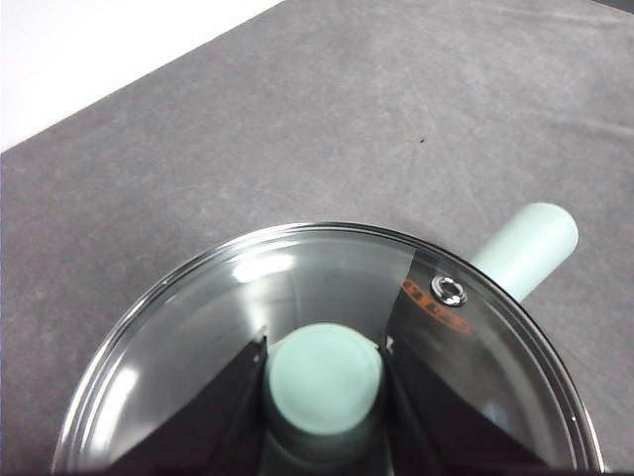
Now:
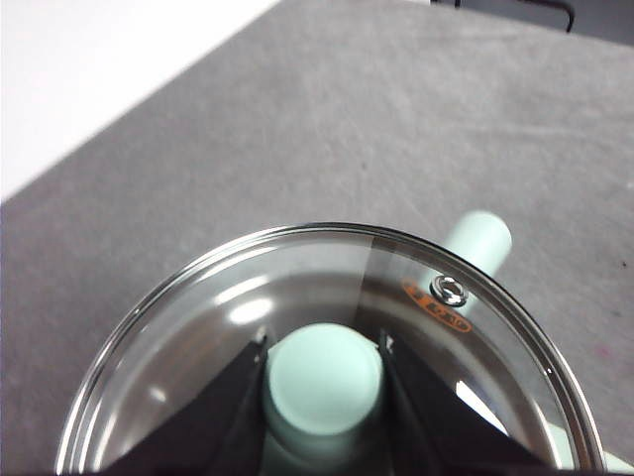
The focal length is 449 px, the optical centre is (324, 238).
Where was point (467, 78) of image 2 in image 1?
[552, 64]
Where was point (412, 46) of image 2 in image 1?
[497, 21]
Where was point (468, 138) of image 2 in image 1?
[542, 127]
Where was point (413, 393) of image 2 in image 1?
on the gripper
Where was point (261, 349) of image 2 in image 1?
on the gripper
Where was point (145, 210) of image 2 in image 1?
[191, 152]
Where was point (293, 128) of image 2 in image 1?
[354, 91]
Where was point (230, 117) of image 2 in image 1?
[291, 71]
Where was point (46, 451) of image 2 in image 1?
[57, 370]
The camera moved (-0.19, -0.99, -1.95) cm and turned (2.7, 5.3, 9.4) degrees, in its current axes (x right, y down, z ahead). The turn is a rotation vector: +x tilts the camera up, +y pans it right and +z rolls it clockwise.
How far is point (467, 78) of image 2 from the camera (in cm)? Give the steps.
Match in image 1: (552, 64)
Lens distortion: small
Corrected for the turn = (552, 64) rotated by (-2.7, -5.3, -9.4) degrees = (471, 64)
Disparity in y = 64 - 78 = -14 px
Pixels from centre = 64 - 238 = -174 px
Depth = (focal length × move down - pixels from centre × move ahead) / disparity = (449 × (-0.99) - (-174) × (-1.95)) / (-14) = (-444.51 - 339.3) / (-14) = -783.81 / (-14) = 56.0 cm
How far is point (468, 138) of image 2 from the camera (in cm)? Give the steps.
Match in image 1: (542, 127)
Lens distortion: small
Corrected for the turn = (542, 127) rotated by (-2.7, -5.3, -9.4) degrees = (473, 124)
Disparity in y = 124 - 138 = -14 px
Pixels from centre = 124 - 238 = -114 px
Depth = (focal length × move down - pixels from centre × move ahead) / disparity = (449 × (-0.99) - (-114) × (-1.95)) / (-14) = (-444.51 - 222.3) / (-14) = -666.81 / (-14) = 47.6 cm
